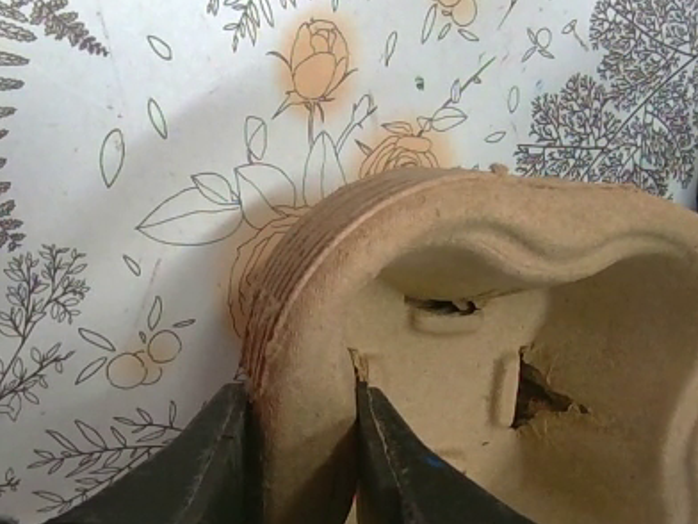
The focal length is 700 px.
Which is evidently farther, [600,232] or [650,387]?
[650,387]

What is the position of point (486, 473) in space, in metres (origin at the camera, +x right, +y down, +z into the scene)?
(0.036, 0.055, 0.181)

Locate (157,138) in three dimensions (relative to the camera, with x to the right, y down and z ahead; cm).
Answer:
(-4.3, -2.8, 15.7)

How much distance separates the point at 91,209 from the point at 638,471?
0.442 ft

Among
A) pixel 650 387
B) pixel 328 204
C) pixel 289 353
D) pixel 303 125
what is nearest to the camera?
pixel 289 353

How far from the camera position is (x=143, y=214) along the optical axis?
0.158 meters

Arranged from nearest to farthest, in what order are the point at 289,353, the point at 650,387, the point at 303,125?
the point at 289,353 < the point at 650,387 < the point at 303,125

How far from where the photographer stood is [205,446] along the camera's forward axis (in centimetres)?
10.2

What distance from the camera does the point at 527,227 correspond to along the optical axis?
125 mm

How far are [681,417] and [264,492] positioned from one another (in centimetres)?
9.0

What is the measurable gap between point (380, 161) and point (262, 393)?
3.56 inches

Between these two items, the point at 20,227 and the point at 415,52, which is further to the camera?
the point at 415,52

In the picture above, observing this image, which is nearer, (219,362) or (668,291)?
(668,291)

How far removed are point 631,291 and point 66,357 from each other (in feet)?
0.414

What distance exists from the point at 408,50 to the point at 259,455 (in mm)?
116

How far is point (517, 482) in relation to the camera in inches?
7.17

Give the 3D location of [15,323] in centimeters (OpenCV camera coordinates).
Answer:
(-7.3, 1.3, 14.7)

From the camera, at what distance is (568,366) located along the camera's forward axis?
0.172m

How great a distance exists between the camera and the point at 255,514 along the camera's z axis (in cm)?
12.0

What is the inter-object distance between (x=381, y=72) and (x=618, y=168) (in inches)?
3.86

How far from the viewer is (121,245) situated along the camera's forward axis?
15.7cm

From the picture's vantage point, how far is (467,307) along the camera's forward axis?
168 millimetres

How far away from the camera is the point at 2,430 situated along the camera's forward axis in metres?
0.149
